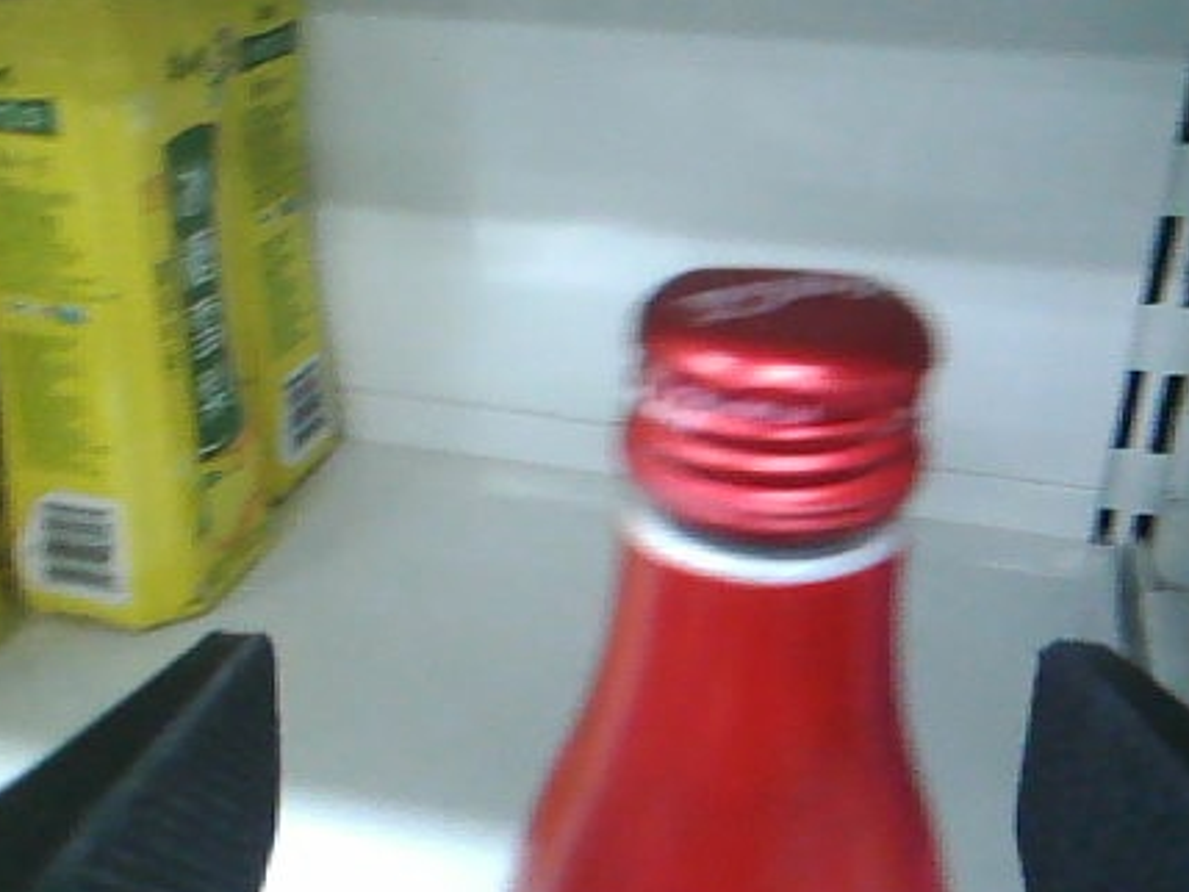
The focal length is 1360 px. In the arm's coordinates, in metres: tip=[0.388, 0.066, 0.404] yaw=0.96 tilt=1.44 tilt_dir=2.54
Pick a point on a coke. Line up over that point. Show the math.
Coke: at (735, 718)
Going straight down, the gripper lands at: (664, 853)
Offset right in the picture ≈ 0.006 m
Offset up in the picture ≈ 0.005 m
Picture right, in the arm's axes = (cos(yaw), sin(yaw)) = (cos(0.96), sin(0.96)) = (0.574, 0.819)
Picture up, in the arm's axes = (-sin(yaw), cos(yaw)) = (-0.819, 0.574)
Move = offset right × picture right + offset up × picture up = 0.006 × (0.574, 0.819) + 0.005 × (-0.819, 0.574) = (-0.001, 0.008) m
New position = tip + move = (0.388, 0.066) + (-0.001, 0.008) = (0.387, 0.074) m
Distance to move = √((-0.001)² + 0.008²) = 0.008 m
Lined up already (within 0.02 m)? 0.008 < 0.02, so yes
